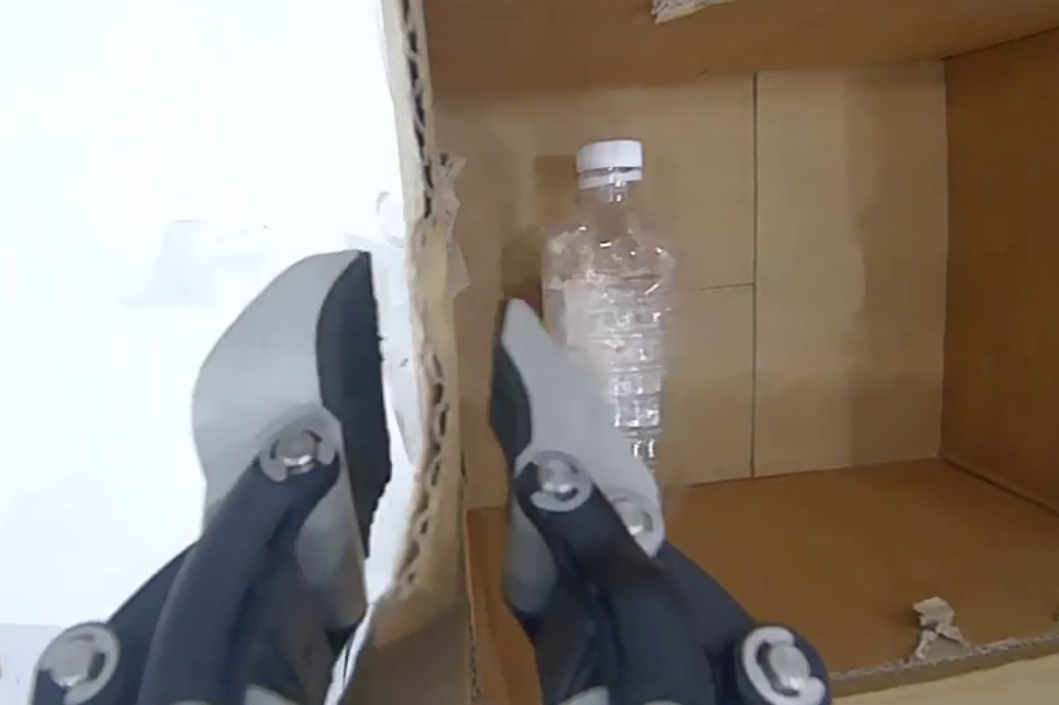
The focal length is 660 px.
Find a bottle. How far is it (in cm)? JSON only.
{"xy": [613, 301], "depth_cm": 30.9}
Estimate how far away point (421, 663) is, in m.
0.11
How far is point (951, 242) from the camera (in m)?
0.34
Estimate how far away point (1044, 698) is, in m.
0.20
